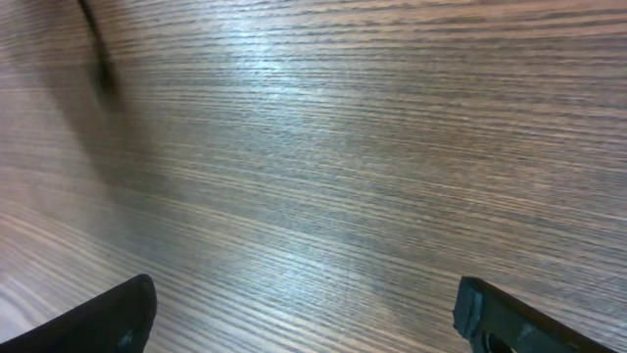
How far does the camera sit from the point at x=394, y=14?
11.3 cm.
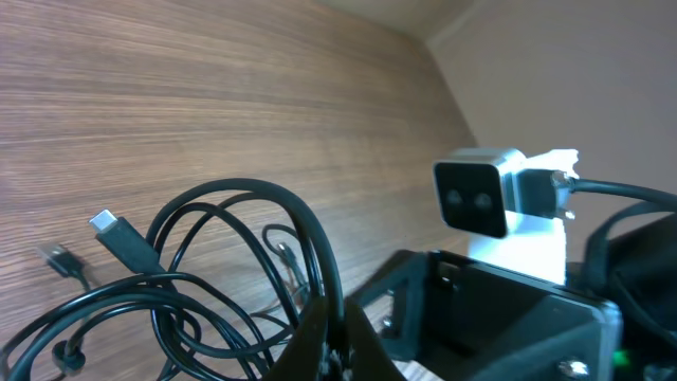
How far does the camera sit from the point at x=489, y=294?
16.2 cm.
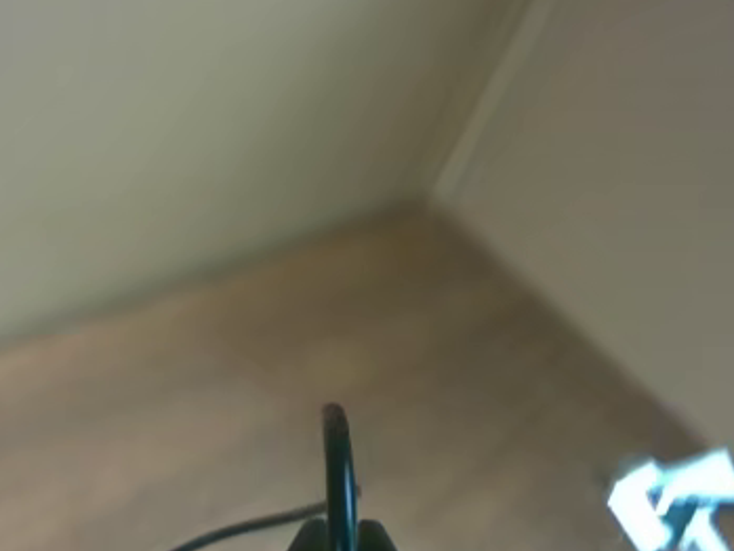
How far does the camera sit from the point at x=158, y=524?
54.2 cm.
